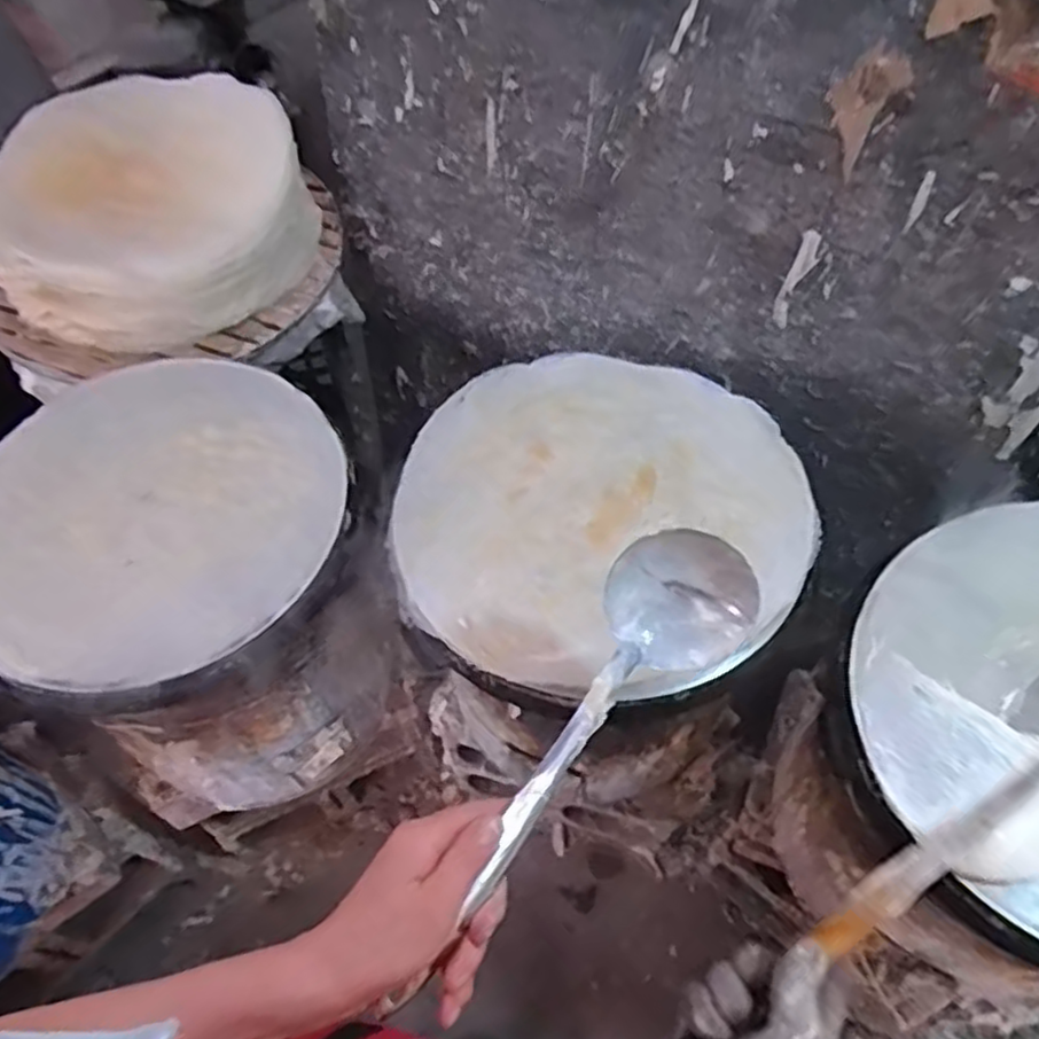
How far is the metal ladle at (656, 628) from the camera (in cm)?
49.2
